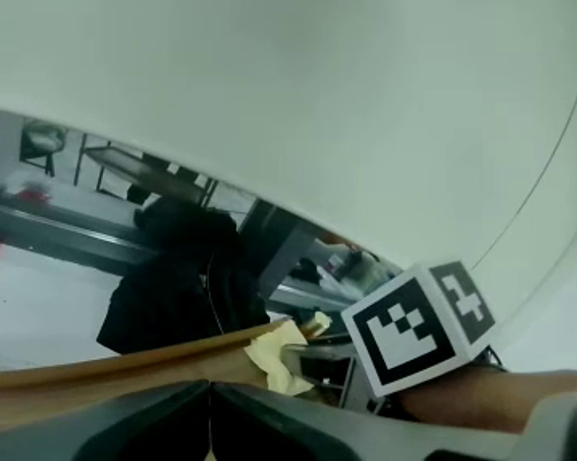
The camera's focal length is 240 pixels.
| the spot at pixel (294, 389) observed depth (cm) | 24.3 |
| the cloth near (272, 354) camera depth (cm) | 25.4 |
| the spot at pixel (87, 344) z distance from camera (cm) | 32.6 |
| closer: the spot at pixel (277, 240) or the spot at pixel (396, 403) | spot at pixel (396, 403) |
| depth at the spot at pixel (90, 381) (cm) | 11.5 |
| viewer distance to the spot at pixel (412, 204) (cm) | 61.9 |
